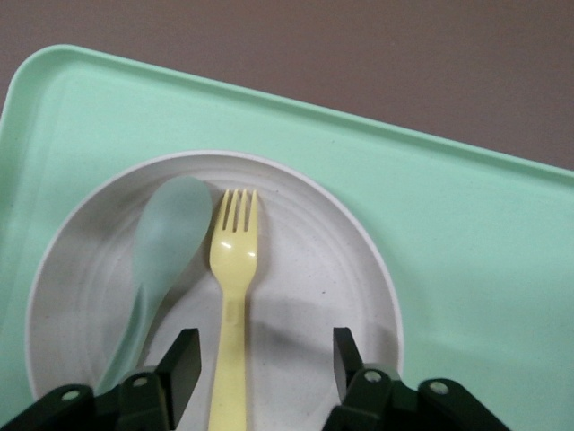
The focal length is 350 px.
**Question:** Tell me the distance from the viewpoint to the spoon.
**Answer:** roughly 7.1 inches

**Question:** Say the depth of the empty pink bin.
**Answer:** There isn't an empty pink bin in this view.

